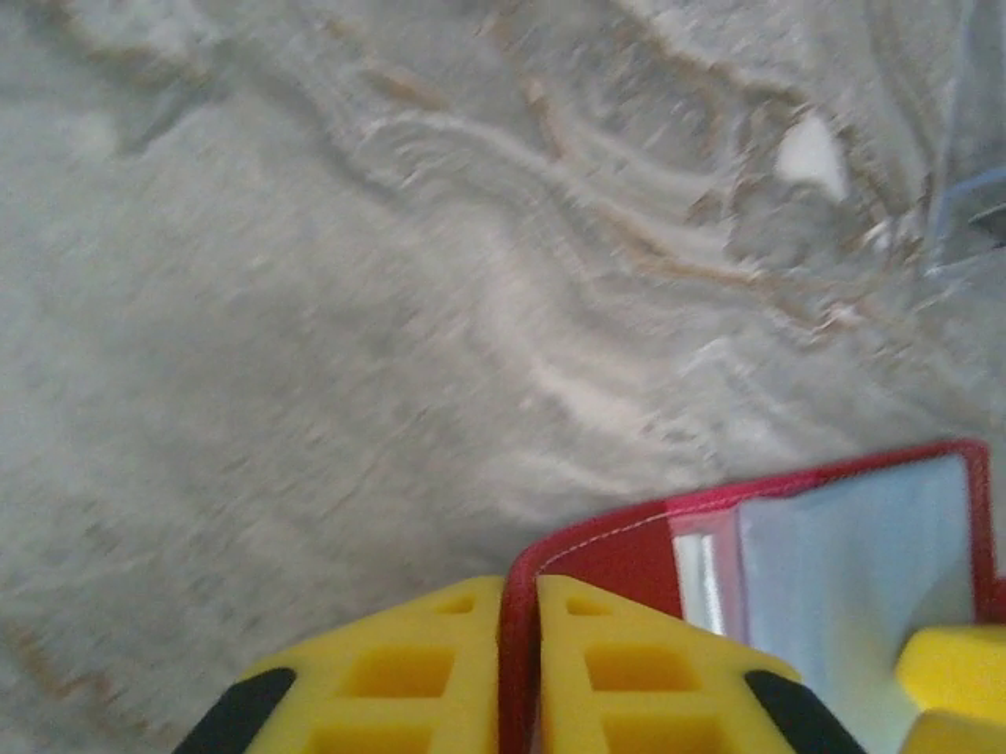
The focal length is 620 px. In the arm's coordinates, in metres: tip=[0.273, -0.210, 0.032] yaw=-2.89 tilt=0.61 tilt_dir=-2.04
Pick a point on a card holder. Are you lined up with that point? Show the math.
Card holder: at (599, 550)
Spot straight below the gripper: (474, 574)
Error right in the picture ≈ 0.024 m
Error up in the picture ≈ 0.002 m
Picture right, in the arm's axes = (cos(yaw), sin(yaw)) = (cos(-2.89), sin(-2.89)) = (-0.969, -0.249)
Picture up, in the arm's axes = (-sin(yaw), cos(yaw)) = (0.249, -0.969)
Move = error right × picture right + error up × picture up = 0.024 × (-0.969, -0.249) + 0.002 × (0.249, -0.969) = (-0.023, -0.008) m
Goal = tip + move = (0.273, -0.210) + (-0.023, -0.008) = (0.250, -0.218) m
Length of the move = √((-0.023)² + (-0.008)²) = 0.024 m
Lined up (within 0.02 m)? 0.024 ≥ 0.02, so no
